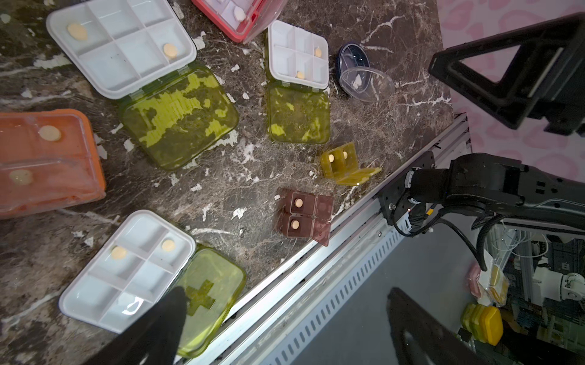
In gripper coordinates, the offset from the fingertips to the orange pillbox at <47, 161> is 18.0 centimeters to the left, 3.1 centimeters up and 8.3 centimeters forward.
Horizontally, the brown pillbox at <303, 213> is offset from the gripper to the right.
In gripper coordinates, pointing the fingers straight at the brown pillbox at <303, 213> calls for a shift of 2.4 centimeters to the right and 6.9 centimeters down.
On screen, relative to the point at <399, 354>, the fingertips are higher.
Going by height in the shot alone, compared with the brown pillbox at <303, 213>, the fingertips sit lower.
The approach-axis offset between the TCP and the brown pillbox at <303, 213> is 16.2 centimeters.
